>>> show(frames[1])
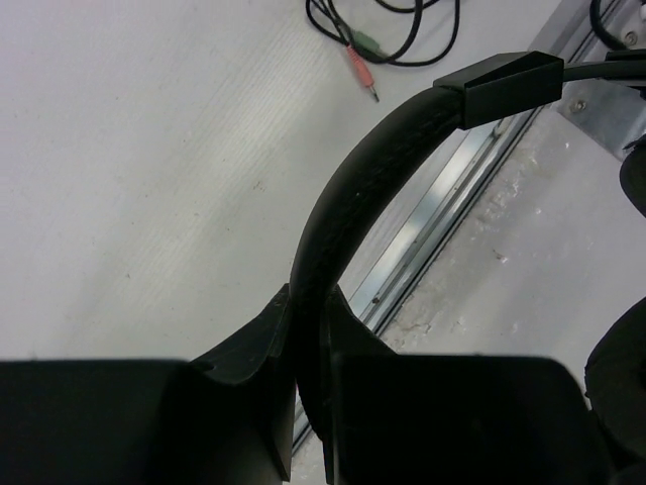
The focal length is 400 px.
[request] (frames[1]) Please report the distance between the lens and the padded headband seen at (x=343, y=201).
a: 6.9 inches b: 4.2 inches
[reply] b: 4.2 inches
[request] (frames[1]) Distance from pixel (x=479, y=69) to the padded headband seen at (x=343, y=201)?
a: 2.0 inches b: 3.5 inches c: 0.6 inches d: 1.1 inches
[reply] a: 2.0 inches
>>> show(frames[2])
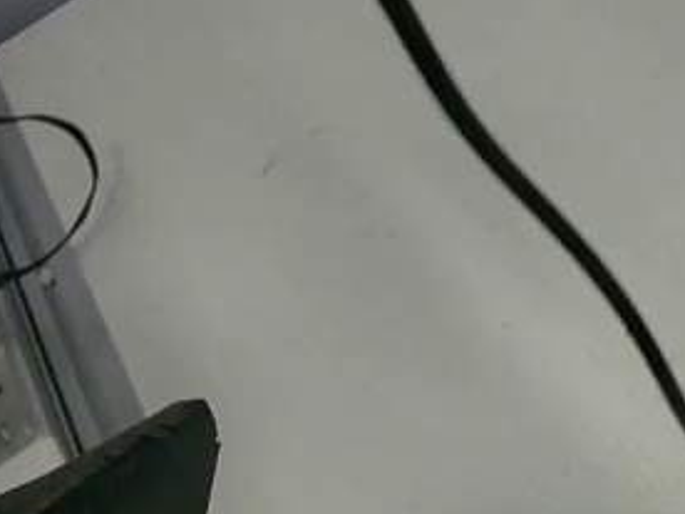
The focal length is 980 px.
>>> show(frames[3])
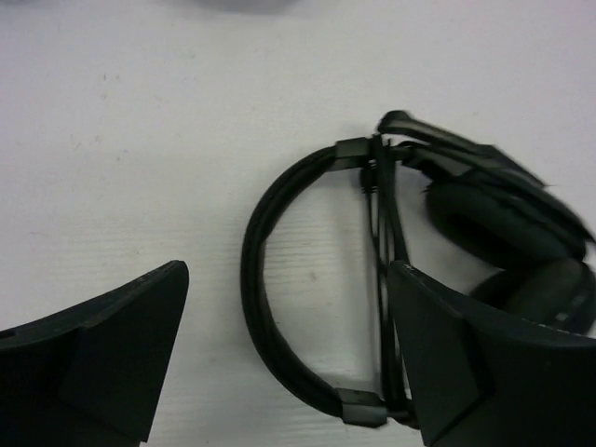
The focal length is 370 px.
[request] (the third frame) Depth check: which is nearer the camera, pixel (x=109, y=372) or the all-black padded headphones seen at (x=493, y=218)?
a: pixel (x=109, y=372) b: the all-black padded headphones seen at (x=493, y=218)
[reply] a: pixel (x=109, y=372)
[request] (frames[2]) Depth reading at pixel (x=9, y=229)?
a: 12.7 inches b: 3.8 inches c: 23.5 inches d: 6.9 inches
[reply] c: 23.5 inches
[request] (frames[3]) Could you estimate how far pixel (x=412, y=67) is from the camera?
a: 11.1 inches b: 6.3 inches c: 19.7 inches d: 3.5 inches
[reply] a: 11.1 inches
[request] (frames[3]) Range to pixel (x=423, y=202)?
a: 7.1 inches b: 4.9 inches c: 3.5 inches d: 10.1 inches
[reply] d: 10.1 inches
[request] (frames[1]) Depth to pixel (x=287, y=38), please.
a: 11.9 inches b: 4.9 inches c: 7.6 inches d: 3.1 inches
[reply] a: 11.9 inches
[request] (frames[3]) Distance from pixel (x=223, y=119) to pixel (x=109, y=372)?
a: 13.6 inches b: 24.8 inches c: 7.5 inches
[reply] c: 7.5 inches
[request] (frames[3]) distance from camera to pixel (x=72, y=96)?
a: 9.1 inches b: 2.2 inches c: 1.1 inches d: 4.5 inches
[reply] a: 9.1 inches
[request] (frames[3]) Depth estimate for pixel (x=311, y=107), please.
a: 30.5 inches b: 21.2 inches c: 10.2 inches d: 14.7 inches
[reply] c: 10.2 inches
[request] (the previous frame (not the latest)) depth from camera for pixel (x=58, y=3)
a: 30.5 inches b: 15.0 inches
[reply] a: 30.5 inches
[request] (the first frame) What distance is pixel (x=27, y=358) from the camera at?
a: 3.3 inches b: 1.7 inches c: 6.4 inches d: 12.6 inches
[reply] d: 12.6 inches
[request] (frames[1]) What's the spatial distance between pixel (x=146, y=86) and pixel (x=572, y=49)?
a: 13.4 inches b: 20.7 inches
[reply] a: 13.4 inches
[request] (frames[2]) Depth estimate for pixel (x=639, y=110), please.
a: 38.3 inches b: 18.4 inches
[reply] b: 18.4 inches
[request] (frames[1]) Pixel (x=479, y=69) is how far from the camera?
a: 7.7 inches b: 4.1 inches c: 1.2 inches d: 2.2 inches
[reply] b: 4.1 inches
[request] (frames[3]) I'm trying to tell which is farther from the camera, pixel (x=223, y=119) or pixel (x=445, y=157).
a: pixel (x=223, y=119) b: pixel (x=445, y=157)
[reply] a: pixel (x=223, y=119)
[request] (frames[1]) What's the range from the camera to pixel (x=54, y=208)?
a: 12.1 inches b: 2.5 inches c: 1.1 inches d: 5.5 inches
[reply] a: 12.1 inches
